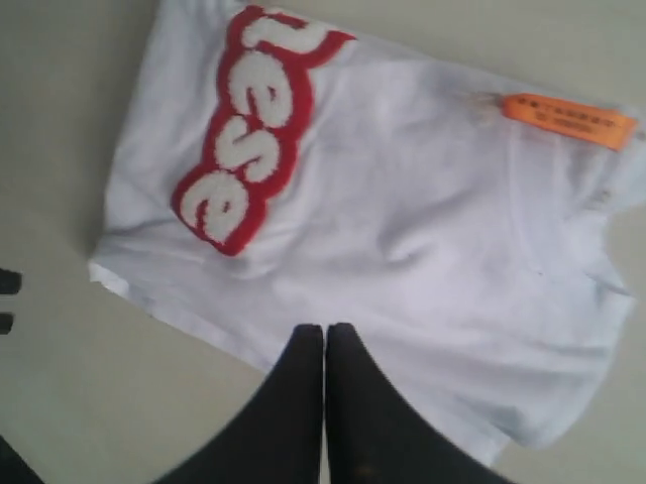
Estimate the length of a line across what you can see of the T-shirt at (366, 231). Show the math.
Physical size ≈ 34.2 cm
Edge pixels: (114, 160), (631, 306)
Size in pixels = sqrt((631 - 114)^2 + (306 - 160)^2) = 537 px
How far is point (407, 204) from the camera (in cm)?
28.4
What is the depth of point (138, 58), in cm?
38.4
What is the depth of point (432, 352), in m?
0.296
